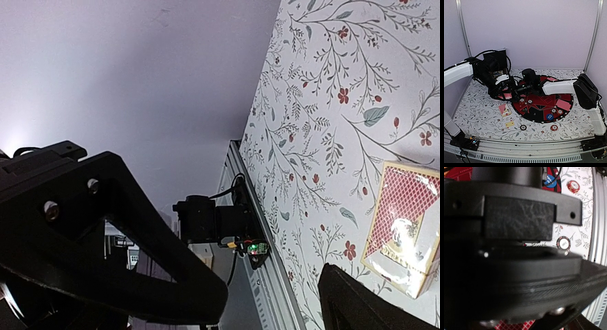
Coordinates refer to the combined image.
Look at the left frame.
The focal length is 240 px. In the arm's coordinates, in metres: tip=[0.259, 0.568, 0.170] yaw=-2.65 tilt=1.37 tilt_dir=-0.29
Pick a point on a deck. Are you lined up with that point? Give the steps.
Deck: pixel (405, 226)
Spot straight below the gripper: (403, 247)
Gap right in the image: about 0.004 m
Gap up in the image: about 0.015 m
Image right, in the arm's axes = (cos(yaw), sin(yaw)) = (cos(-2.65), sin(-2.65)) = (-0.882, -0.472)
Image up, in the arm's axes = (-sin(yaw), cos(yaw)) = (0.472, -0.882)
Move = gap right * image right + gap up * image up = 0.004 * (-0.882, -0.472) + 0.015 * (0.472, -0.882) = (0.004, -0.015) m
New position = tip + move = (0.259, 0.568) + (0.004, -0.015) = (0.263, 0.553) m
Length of the move = sqrt(0.004^2 + (-0.015)^2) = 0.016 m
Lined up (within 0.02 m)? 0.016 < 0.02, so yes
